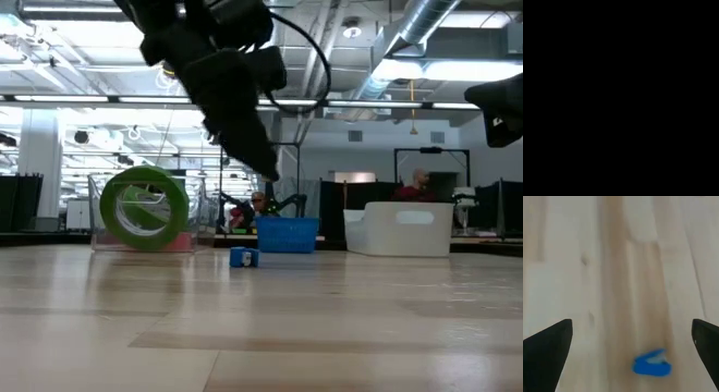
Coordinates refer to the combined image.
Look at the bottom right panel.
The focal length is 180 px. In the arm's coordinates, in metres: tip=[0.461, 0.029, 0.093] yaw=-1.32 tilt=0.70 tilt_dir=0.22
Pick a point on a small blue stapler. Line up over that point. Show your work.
Small blue stapler: at (652, 364)
Going straight down, the gripper lands at: (623, 341)
Gap right in the image ≈ 0.029 m
Gap up in the image ≈ -0.024 m
Image right, in the arm's axes = (cos(yaw), sin(yaw)) = (cos(-1.32), sin(-1.32)) = (0.248, -0.969)
Image up, in the arm's axes = (-sin(yaw), cos(yaw)) = (0.969, 0.248)
Move = gap right · image right + gap up · image up = 0.029 · (0.248, -0.969) + (-0.024) · (0.969, 0.248) = (-0.016, -0.034) m
Goal = tip + move = (0.461, 0.029) + (-0.016, -0.034) = (0.445, -0.005) m
Distance to move = √((-0.016)² + (-0.034)²) = 0.038 m
Already lined up (within 0.02 m)? 0.038 ≥ 0.02, so no
